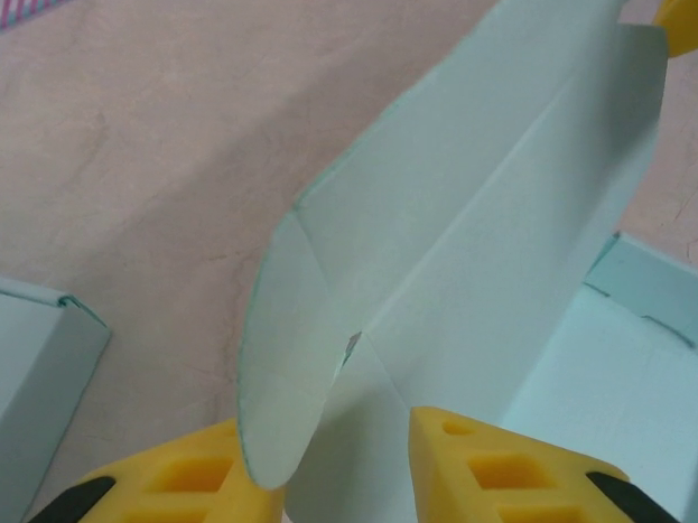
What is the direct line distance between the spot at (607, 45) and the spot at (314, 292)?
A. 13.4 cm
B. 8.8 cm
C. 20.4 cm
A
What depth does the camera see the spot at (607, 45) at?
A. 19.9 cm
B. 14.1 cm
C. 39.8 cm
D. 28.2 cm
B
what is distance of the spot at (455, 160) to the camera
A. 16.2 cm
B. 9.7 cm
B
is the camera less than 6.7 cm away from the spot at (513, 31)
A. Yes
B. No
B
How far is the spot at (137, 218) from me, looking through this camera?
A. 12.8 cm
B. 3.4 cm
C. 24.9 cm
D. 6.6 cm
C
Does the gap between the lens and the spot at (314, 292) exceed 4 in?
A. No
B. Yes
A
